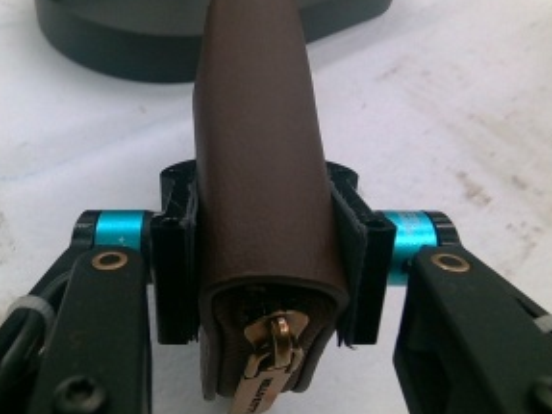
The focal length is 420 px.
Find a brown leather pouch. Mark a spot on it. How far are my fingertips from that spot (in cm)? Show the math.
Where the fingertips would meet: pixel (253, 218), depth ~ 11.4 cm
Brown leather pouch: pixel (270, 262), depth ~ 7.8 cm
Ahead = object depth - fingertip depth = 7.8 - 11.4 = -3.6 cm
Right of the fingertips ~ 0.0 cm
Down from the fingertips ~ 0.6 cm
Distance = sqrt(ahead**2 + right**2 + down**2) = sqrt((-3.6)**2 + 0.0**2 + 0.6**2) = 3.6 cm
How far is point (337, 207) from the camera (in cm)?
9.0
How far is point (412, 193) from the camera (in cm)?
20.3
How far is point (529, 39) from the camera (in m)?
0.33
